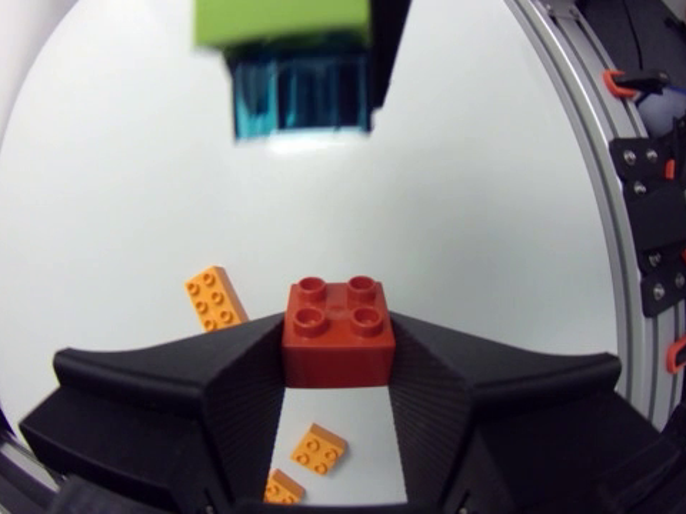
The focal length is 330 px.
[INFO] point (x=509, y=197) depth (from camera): 9.5 inches
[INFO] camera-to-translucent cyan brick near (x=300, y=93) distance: 2.3 inches
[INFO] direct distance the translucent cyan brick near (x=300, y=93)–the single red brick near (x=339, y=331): 2.6 inches
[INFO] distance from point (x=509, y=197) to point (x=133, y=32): 20.8 inches
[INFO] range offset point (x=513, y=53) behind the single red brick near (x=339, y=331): 6.4 inches
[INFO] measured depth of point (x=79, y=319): 10.5 inches
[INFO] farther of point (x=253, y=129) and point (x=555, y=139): Point (x=555, y=139)
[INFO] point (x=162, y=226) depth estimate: 10.5 inches
